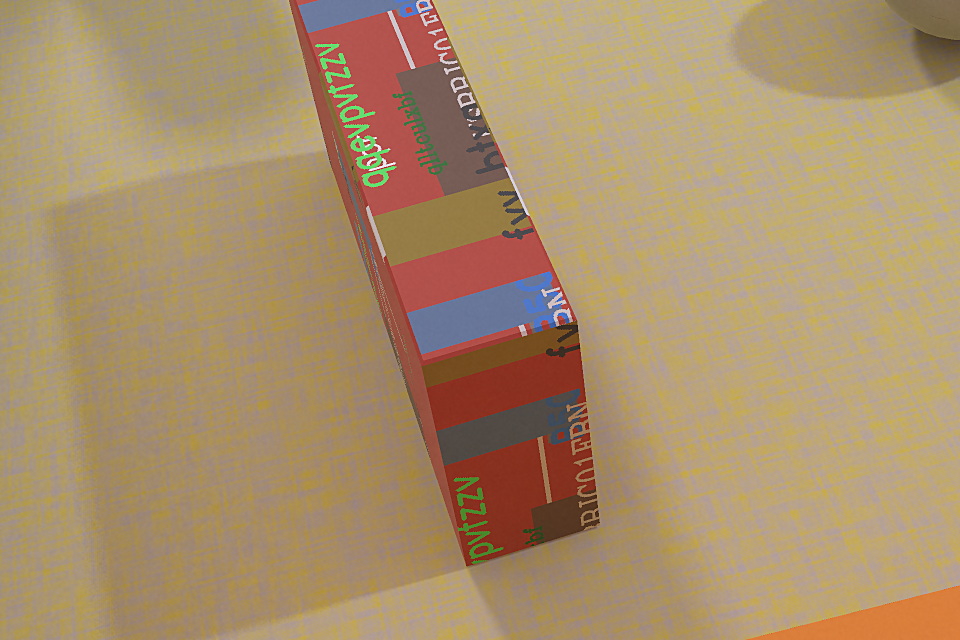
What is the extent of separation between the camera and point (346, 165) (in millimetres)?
440

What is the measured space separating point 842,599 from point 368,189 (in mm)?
158

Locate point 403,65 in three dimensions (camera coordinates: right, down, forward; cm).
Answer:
(-2.1, -6.9, 44.1)

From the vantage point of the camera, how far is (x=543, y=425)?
39.6 cm

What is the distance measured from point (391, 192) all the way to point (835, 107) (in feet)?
0.63

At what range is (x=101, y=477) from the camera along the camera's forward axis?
18.31 inches

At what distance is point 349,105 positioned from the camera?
432 mm

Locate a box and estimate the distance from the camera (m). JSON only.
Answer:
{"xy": [454, 274], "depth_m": 0.386}

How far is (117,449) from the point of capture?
0.47 m

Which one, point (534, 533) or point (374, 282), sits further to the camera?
point (374, 282)

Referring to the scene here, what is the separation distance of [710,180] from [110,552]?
0.715 feet

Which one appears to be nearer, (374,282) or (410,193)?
(410,193)

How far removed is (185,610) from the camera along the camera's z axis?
0.43m

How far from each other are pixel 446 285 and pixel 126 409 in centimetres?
14.2

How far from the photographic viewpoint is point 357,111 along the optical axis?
430 millimetres

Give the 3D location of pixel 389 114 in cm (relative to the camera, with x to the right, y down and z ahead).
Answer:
(-2.4, -5.4, 42.8)

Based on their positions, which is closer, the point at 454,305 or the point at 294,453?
the point at 454,305

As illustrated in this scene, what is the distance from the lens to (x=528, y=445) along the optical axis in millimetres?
400
